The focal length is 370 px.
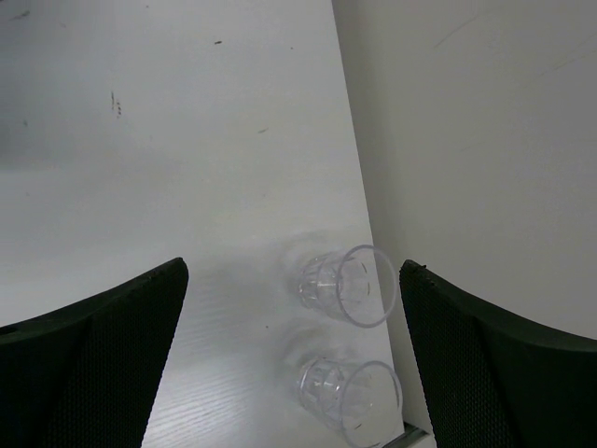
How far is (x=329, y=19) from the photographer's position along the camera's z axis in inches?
15.60

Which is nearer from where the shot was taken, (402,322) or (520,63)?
(520,63)

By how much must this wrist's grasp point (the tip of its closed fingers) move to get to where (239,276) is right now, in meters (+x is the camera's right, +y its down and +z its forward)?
(-0.050, 0.026, 0.152)

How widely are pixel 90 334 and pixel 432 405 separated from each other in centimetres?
9.7

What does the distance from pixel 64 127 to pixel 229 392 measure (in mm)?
226

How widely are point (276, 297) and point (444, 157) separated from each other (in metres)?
0.201

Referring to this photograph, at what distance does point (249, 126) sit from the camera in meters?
0.325

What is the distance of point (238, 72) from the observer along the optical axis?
0.325 m

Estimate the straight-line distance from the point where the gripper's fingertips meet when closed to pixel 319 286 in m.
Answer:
0.179

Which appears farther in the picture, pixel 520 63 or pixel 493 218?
pixel 493 218

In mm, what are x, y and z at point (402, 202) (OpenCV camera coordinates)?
(101, -20, 385)

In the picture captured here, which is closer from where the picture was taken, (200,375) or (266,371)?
(200,375)

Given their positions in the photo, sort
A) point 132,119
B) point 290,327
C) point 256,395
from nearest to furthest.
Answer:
point 132,119, point 256,395, point 290,327

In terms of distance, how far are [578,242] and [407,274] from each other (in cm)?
20.0

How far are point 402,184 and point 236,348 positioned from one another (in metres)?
0.229

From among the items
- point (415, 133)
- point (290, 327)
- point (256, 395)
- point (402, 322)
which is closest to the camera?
point (256, 395)

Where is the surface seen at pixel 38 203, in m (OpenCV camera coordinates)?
(-0.172, -0.011, 0.233)

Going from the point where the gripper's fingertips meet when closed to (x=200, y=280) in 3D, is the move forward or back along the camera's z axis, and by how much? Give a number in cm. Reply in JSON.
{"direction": "forward", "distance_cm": 13.3}

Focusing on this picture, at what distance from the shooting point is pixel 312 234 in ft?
1.137

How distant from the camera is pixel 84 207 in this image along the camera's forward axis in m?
0.246

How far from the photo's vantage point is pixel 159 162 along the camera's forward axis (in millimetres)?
278

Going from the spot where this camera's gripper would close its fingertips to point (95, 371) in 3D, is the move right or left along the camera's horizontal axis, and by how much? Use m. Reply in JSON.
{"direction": "left", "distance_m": 0.044}

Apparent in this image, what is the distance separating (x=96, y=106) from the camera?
25.9 centimetres

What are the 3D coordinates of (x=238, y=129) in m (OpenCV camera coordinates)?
(-0.060, -0.080, 0.318)

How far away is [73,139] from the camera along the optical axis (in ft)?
0.814

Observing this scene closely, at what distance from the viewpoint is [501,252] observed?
30.8 cm

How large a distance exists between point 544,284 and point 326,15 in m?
0.338
